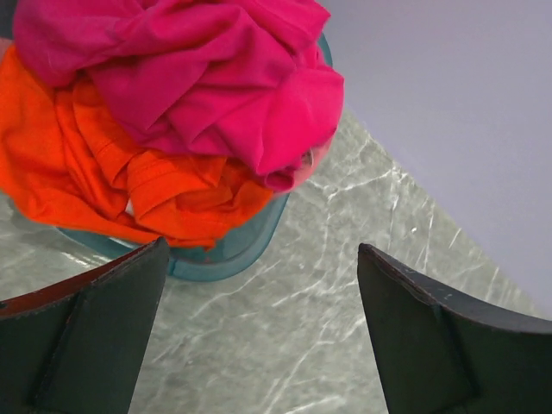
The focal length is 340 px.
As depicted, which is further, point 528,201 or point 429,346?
point 528,201

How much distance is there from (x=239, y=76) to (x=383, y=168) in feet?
1.375

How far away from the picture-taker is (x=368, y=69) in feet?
1.614

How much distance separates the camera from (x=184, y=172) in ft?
0.863

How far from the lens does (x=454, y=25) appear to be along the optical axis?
399mm

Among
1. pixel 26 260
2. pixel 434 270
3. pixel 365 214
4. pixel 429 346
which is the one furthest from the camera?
pixel 434 270

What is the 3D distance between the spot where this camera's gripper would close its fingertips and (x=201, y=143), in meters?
0.117

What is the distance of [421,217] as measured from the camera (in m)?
0.607

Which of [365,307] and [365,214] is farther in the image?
[365,214]

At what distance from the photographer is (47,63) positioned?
0.696 feet

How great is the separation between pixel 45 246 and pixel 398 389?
32.0cm

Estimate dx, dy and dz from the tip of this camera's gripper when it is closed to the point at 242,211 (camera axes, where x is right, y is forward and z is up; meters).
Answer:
(-0.025, 0.179, 0.015)

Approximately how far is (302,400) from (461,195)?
0.448 metres

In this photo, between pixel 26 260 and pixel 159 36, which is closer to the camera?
pixel 159 36

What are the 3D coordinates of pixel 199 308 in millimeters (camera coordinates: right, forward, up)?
(-82, 366, -108)

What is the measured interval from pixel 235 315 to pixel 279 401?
0.117 meters

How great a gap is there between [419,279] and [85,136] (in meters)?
0.243

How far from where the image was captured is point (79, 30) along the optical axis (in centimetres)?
19.4

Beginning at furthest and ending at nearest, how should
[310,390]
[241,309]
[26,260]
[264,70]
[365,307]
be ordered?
[310,390]
[241,309]
[26,260]
[264,70]
[365,307]

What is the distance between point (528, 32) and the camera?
37.5 cm

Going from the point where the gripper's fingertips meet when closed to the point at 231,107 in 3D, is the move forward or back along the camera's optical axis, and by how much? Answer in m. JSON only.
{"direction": "forward", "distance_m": 0.077}

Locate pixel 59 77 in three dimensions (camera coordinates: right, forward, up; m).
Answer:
(-0.141, 0.219, 0.087)

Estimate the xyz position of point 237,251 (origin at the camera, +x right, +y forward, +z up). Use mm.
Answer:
(-35, 320, -40)

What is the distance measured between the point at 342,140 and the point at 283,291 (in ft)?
0.851

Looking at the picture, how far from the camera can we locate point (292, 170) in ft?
0.977

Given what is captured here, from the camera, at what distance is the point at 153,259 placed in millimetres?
132

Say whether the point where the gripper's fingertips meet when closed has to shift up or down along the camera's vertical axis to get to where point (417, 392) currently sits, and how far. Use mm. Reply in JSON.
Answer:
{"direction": "down", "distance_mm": 30}
